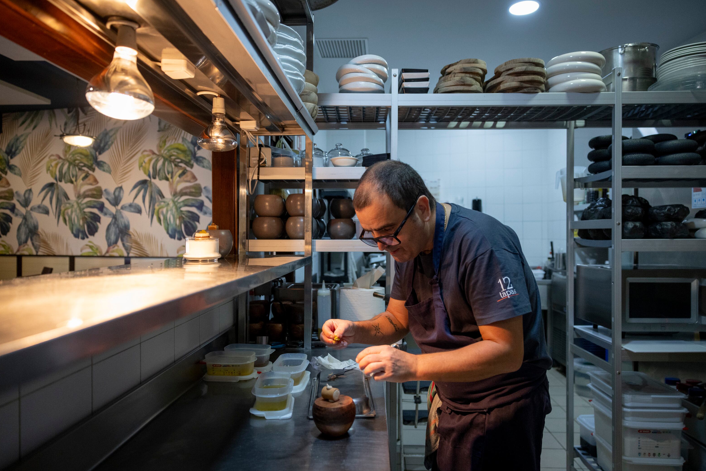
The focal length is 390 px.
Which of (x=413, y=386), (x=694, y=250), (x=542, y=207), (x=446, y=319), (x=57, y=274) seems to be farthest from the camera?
(x=542, y=207)

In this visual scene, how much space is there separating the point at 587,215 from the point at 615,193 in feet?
1.06

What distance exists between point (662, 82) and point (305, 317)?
2.61 metres

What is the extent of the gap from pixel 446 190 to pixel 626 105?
3.58m

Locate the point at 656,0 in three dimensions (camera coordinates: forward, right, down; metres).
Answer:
(2.96, 2.28, -1.77)

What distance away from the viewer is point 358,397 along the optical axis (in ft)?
5.35

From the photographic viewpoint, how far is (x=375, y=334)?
169 cm

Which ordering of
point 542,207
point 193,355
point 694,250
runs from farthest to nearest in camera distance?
point 542,207 > point 694,250 > point 193,355

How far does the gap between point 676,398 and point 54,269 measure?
4.61 metres

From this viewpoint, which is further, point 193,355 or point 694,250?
point 694,250

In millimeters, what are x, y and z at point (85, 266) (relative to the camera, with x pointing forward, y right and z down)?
(3335, -2275, 263)

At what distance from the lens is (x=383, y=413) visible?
4.91ft

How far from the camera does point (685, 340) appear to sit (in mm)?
2437

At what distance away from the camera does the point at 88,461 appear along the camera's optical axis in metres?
1.08

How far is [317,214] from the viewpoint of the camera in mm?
2466

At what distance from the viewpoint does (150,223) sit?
321 centimetres

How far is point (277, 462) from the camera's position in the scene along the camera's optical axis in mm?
1145

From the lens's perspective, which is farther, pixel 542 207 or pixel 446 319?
pixel 542 207

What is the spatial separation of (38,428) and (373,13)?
3259 millimetres

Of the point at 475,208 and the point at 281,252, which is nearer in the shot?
the point at 281,252

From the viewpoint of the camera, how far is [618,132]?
2.30 metres

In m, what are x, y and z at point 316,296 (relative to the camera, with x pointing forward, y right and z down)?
(2.50, -0.23, 0.39)

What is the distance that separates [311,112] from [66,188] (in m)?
2.52
